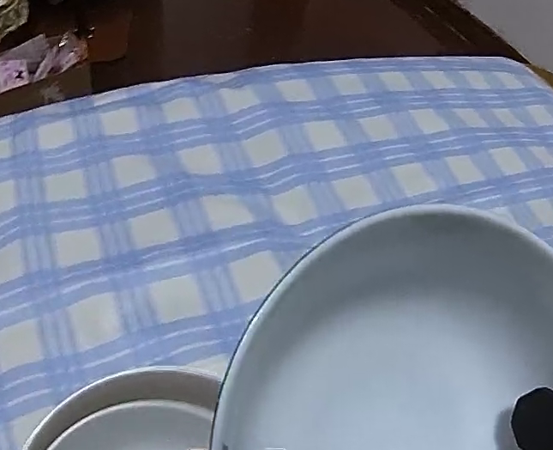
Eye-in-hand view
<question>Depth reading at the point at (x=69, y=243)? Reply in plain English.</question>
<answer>The camera is 319 mm from the point at (x=69, y=243).</answer>
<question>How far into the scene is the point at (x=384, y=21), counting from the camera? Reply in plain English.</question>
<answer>I'd say 1616 mm.</answer>
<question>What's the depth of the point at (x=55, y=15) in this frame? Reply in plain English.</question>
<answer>Estimated at 1260 mm.</answer>
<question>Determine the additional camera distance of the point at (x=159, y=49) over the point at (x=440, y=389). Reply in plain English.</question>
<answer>About 1153 mm.</answer>
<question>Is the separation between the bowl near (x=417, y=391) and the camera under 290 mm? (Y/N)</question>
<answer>Y</answer>
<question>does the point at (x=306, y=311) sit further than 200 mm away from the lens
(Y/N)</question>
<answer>N</answer>
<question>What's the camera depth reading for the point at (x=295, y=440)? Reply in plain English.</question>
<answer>Somewhere near 131 mm.</answer>
